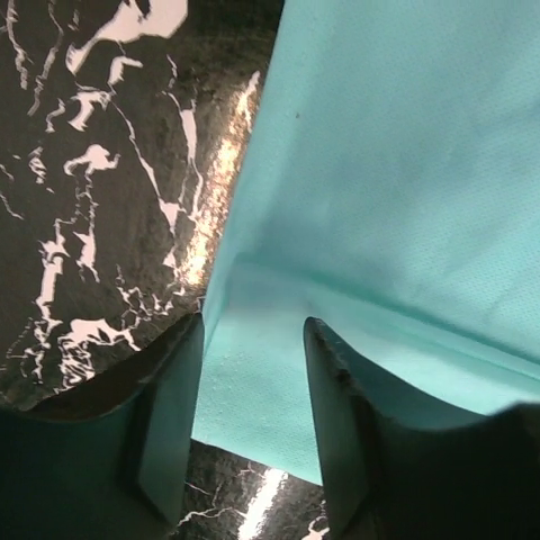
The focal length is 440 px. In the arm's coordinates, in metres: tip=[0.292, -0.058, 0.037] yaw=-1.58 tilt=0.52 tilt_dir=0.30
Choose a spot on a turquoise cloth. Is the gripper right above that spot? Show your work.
Turquoise cloth: pixel (425, 205)
Where the gripper would land: (264, 300)
Offset right in the picture ~ 0.056 m
Offset up in the picture ~ 0.041 m
Picture right, in the arm's axes = (cos(yaw), sin(yaw)) = (cos(-1.58), sin(-1.58)) = (-0.009, -1.000)
Picture up, in the arm's axes = (-sin(yaw), cos(yaw)) = (1.000, -0.009)
Move = offset right * picture right + offset up * picture up = 0.056 * (-0.009, -1.000) + 0.041 * (1.000, -0.009) = (0.040, -0.056) m
New position = tip + move = (0.292, -0.058) + (0.040, -0.056) = (0.332, -0.114) m
Distance to move = sqrt(0.040**2 + (-0.056)**2) = 0.069 m
Lined up (within 0.02 m)? 0.069 >= 0.02, so no
